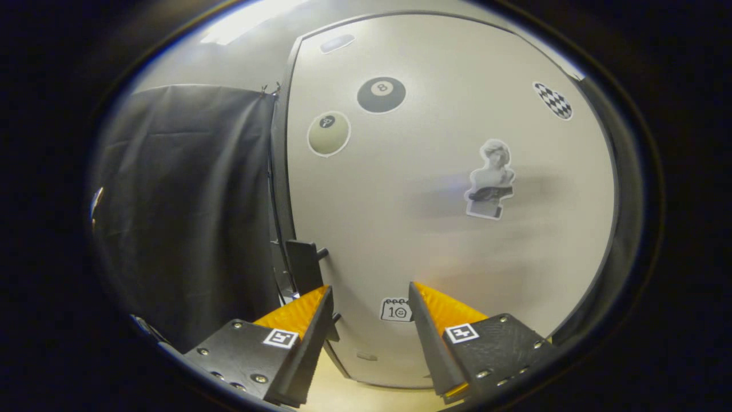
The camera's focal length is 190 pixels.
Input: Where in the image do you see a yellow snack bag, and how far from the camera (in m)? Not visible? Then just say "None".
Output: None
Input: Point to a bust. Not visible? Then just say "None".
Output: x=490, y=178
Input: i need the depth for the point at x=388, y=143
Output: 0.151 meters
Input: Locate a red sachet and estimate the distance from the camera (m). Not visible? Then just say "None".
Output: None
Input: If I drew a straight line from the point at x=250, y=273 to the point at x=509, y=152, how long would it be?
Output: 0.947 meters
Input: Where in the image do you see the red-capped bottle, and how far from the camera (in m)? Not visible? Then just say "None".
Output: None
